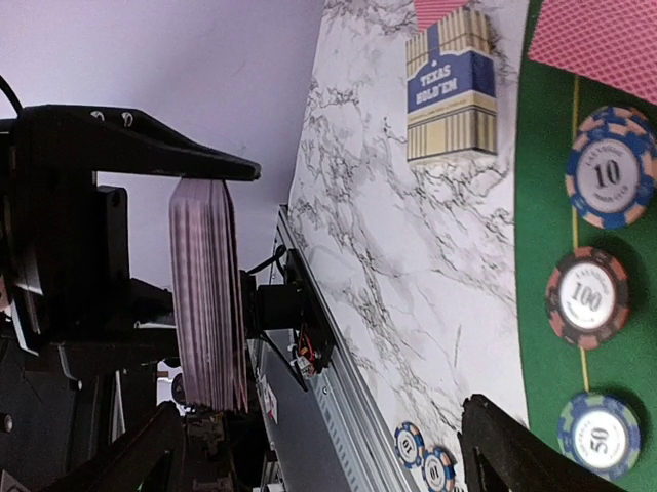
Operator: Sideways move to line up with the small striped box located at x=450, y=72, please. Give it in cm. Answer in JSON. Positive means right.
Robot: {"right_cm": 7.5}
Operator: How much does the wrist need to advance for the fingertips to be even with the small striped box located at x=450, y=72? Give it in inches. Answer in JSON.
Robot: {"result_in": 5.6}
